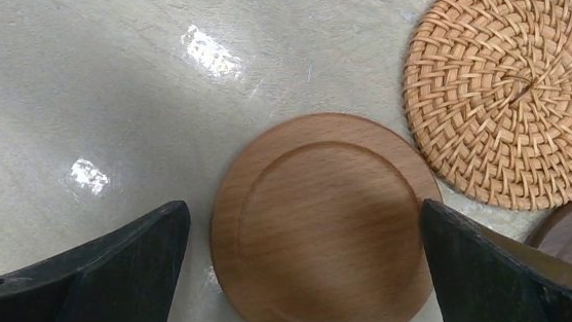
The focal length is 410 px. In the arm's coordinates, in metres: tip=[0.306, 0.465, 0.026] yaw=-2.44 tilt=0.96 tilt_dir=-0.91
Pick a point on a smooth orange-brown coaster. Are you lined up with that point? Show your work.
Smooth orange-brown coaster: pixel (315, 239)
Spot straight below the gripper: (302, 209)
Gap right in the image ≈ 0.005 m
Gap up in the image ≈ -0.012 m
Image right, in the arm's axes = (cos(yaw), sin(yaw)) = (cos(-2.44), sin(-2.44)) = (-0.764, -0.645)
Image up, in the arm's axes = (-sin(yaw), cos(yaw)) = (0.645, -0.764)
Move = gap right * image right + gap up * image up = 0.005 * (-0.764, -0.645) + (-0.012) * (0.645, -0.764) = (-0.012, 0.006) m
Goal = tip + move = (0.306, 0.465) + (-0.012, 0.006) = (0.294, 0.471) m
Distance to move = sqrt((-0.012)^2 + 0.006^2) = 0.013 m
Lined up (within 0.02 m)? 0.013 < 0.02, so yes
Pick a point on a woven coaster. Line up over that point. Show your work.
Woven coaster: pixel (517, 67)
Spot straight below the gripper: (302, 209)
Gap right in the image ≈ 0.084 m
Gap up in the image ≈ 0.055 m
Image right, in the arm's axes = (cos(yaw), sin(yaw)) = (cos(-2.44), sin(-2.44)) = (-0.764, -0.645)
Image up, in the arm's axes = (-sin(yaw), cos(yaw)) = (0.645, -0.764)
Move = gap right * image right + gap up * image up = 0.084 * (-0.764, -0.645) + 0.055 * (0.645, -0.764) = (-0.029, -0.096) m
Goal = tip + move = (0.306, 0.465) + (-0.029, -0.096) = (0.277, 0.369) m
Distance to move = sqrt((-0.029)^2 + (-0.096)^2) = 0.100 m
Lined up to begin with (within 0.02 m)? 0.100 >= 0.02, so no
